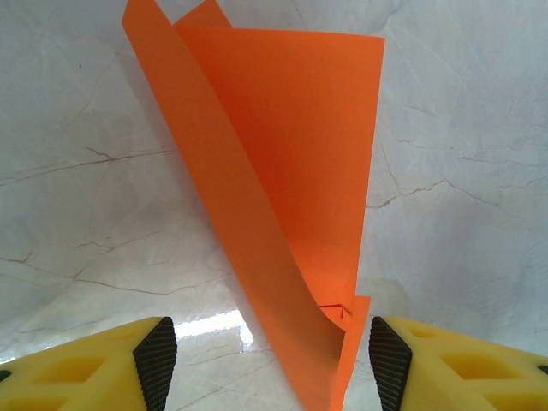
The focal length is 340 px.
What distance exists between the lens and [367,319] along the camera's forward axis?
17.5 cm

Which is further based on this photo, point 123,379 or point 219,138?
point 219,138

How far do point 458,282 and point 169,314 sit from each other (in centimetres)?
17.8

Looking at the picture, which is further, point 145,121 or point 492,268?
point 492,268

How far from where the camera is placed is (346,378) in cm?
17.0

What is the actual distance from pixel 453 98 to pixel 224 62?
5.29 inches

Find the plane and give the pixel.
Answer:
(300, 154)

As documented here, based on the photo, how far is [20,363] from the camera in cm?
6.5

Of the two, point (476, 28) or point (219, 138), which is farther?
point (476, 28)

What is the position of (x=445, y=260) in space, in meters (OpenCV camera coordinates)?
(0.106, 0.032, 0.200)

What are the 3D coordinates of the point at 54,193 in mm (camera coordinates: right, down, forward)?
(-65, -4, 101)

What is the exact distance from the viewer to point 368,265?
169mm

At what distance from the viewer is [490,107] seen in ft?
0.648

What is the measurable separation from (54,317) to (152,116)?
72mm

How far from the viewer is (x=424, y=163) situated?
177 millimetres

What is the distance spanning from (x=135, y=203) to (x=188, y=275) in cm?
3.3

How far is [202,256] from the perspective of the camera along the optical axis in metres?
0.126

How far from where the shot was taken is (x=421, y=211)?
182mm
